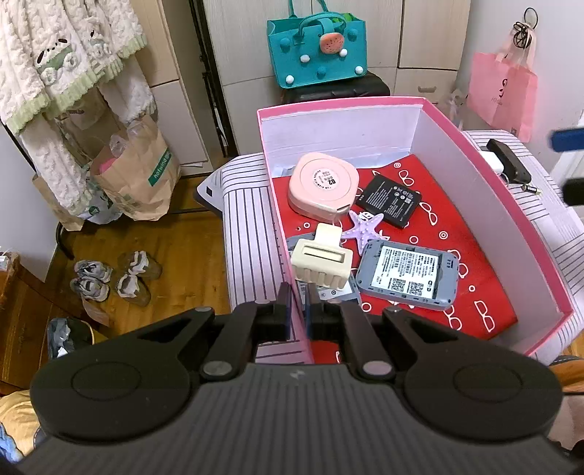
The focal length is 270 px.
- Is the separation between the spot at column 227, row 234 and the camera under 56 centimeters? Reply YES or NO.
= YES
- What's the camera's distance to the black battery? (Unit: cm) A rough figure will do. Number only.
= 30
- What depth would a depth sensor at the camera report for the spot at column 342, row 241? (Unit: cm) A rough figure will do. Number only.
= 28
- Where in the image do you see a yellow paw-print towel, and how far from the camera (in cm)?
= no yellow paw-print towel visible
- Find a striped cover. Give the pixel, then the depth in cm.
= column 248, row 234, 30 centimeters
